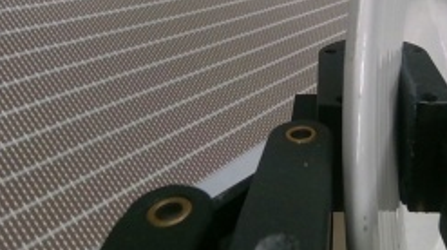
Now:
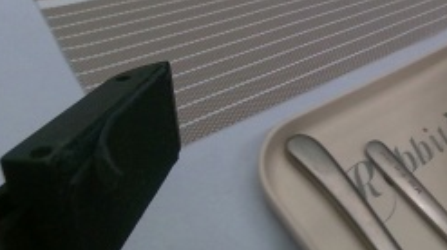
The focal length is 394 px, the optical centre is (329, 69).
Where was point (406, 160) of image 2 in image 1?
out of view
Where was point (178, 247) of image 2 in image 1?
out of view
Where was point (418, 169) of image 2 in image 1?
out of view
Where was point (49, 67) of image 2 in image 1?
out of view
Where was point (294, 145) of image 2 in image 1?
out of view
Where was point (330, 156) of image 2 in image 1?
out of view
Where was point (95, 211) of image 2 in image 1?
on the gripper
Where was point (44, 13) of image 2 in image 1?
out of view
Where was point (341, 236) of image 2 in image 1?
out of view
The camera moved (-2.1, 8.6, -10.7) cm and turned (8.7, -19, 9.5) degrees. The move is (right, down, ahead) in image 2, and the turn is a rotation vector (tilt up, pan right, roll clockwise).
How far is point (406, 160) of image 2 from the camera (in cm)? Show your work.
In image 1: out of view, so can't triangulate
Depth by eye ≈ 21.4 cm
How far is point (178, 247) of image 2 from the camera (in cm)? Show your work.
In image 1: out of view, so can't triangulate
Depth by eye ≈ 16.2 cm
